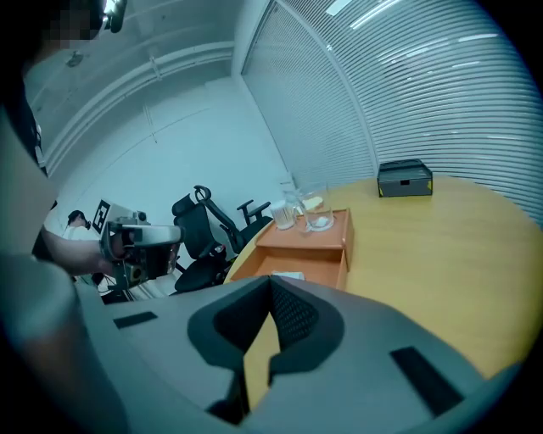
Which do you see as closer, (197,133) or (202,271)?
(202,271)

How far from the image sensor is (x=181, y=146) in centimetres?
129.2

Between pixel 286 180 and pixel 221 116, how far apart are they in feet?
4.03

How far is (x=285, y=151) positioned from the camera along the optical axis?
56.04 inches

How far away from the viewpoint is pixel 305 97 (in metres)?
0.79

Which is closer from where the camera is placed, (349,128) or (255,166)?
(349,128)

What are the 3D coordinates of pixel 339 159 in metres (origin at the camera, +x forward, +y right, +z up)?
(0.881, 0.520, 0.426)

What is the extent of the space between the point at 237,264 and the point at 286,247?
0.718ft

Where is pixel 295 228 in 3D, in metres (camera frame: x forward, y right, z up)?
(0.350, 0.064, -0.038)

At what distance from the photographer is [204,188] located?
107.6cm

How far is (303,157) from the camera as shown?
4.021 feet

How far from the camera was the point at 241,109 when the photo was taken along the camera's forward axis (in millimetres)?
1430

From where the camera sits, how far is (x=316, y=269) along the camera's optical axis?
269 millimetres

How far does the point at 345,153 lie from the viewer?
0.81m

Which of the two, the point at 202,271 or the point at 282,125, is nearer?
the point at 202,271

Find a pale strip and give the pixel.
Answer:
[287,276]

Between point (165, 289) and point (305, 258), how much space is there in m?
2.24

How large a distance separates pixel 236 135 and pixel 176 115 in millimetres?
872
